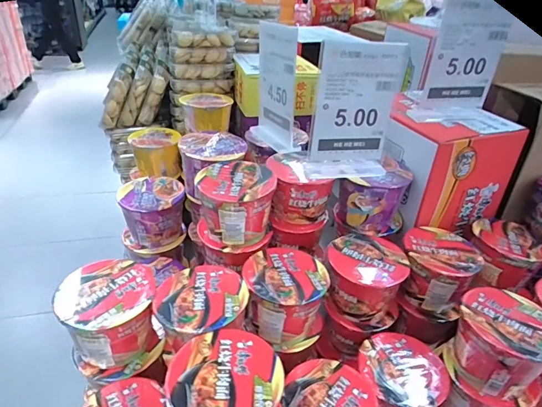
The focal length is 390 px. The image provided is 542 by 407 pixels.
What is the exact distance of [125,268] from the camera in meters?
0.585

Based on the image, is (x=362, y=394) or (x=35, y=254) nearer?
(x=362, y=394)

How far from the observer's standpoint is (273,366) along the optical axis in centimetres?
47.1

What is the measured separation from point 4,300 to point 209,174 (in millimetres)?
1982

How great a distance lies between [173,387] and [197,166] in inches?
15.88

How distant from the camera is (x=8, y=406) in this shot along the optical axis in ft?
6.052

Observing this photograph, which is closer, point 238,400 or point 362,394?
point 238,400

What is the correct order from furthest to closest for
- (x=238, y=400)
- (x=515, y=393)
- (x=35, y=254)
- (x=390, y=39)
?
(x=35, y=254) → (x=390, y=39) → (x=515, y=393) → (x=238, y=400)

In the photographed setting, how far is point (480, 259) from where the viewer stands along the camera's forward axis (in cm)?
67.1

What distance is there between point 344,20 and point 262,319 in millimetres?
1571

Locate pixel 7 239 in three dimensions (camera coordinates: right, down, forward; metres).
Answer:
(-1.618, 0.220, 2.402)

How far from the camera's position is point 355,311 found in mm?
648

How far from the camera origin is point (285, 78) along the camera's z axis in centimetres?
71.7

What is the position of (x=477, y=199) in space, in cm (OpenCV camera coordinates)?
(40.8, -0.7, 77.2)

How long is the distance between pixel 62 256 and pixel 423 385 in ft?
7.566

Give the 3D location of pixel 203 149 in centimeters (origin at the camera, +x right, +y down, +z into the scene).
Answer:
(-13.0, -10.2, 74.7)

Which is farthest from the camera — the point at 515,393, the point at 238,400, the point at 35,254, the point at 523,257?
the point at 35,254

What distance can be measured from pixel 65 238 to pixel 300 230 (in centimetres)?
219.8

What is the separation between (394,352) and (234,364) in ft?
0.938

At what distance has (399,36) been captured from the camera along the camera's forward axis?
118.1 cm

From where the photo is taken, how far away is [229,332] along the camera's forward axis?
51.2 centimetres

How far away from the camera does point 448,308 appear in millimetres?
708

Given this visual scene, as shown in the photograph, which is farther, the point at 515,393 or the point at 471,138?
the point at 471,138
